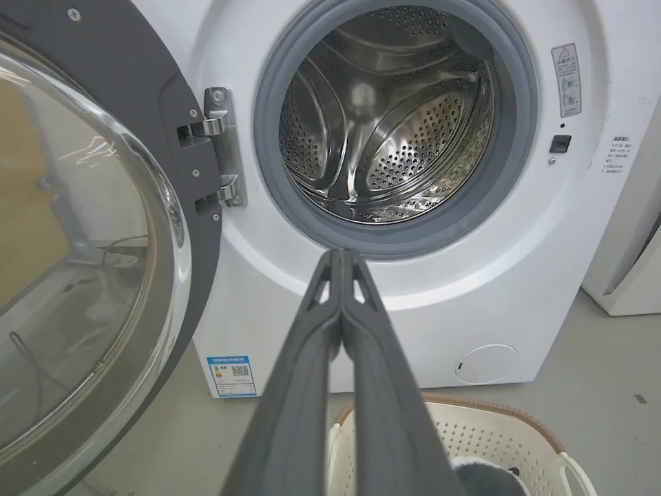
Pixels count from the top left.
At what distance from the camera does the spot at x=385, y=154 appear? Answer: It's about 784 mm away.
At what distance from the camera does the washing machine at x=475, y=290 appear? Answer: It's about 494 mm away.
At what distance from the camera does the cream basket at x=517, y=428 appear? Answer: It's about 446 mm away.
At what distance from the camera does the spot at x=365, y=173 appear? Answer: It's about 809 mm away.
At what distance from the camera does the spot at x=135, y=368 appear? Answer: It's about 308 mm away.
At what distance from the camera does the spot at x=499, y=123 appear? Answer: It's about 408 mm away.
